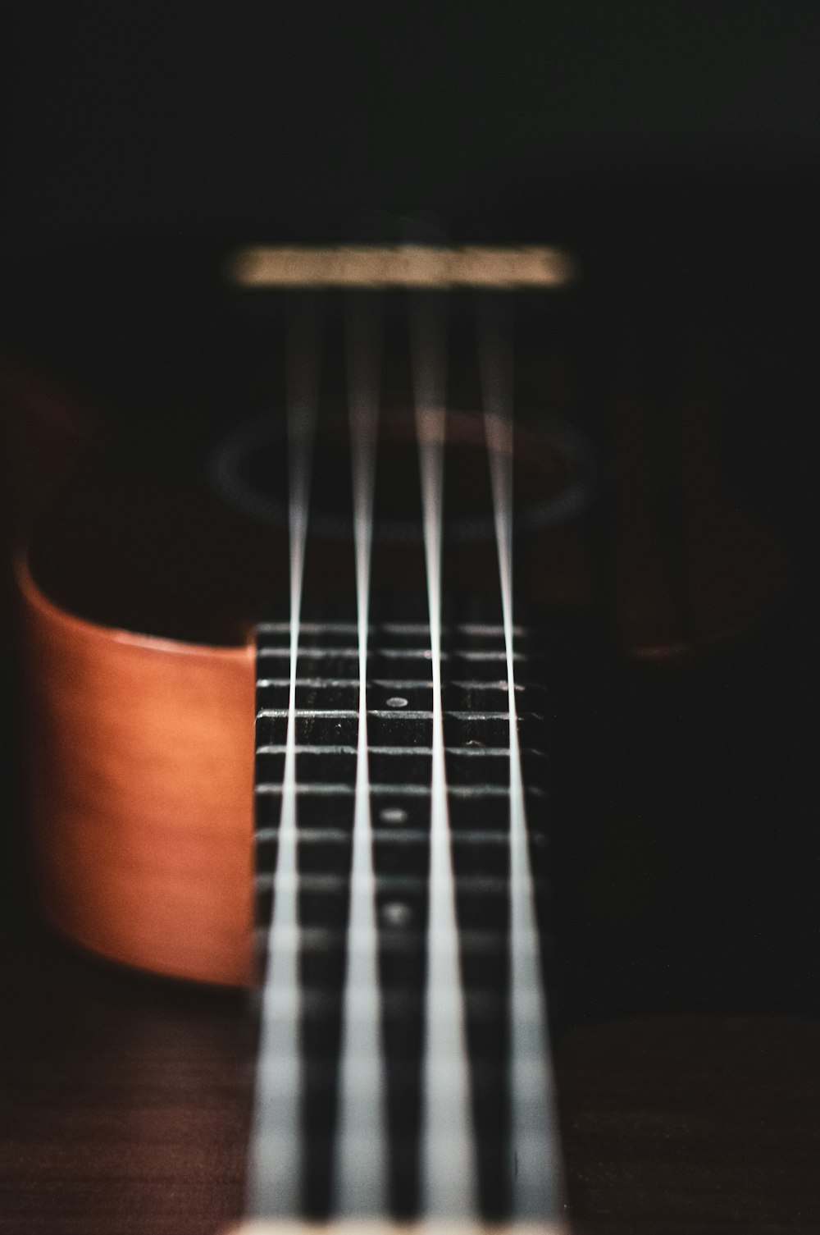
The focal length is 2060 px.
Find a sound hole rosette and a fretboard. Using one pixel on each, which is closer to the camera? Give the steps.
Sound hole rosette: pixel (531, 509), depth: about 38.2 cm
Fretboard: pixel (388, 934), depth: about 26.3 cm
Compare the depths: 26.3 < 38.2
Closer: fretboard
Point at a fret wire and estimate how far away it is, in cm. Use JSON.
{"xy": [397, 790], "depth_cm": 28.7}
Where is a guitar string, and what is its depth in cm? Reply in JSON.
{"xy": [439, 990], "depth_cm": 25.6}
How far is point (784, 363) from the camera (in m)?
0.448
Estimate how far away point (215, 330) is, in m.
0.486
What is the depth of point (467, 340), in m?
0.479
